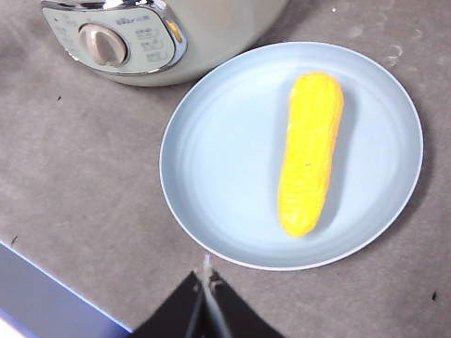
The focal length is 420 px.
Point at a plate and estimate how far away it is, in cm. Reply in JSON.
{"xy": [206, 155], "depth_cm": 36.3}
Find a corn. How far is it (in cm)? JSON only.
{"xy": [309, 153], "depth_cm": 30.1}
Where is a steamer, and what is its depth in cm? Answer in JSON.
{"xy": [206, 16], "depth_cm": 32.7}
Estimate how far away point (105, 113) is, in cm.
42.0
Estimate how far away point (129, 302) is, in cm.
33.4
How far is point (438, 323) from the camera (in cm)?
27.0
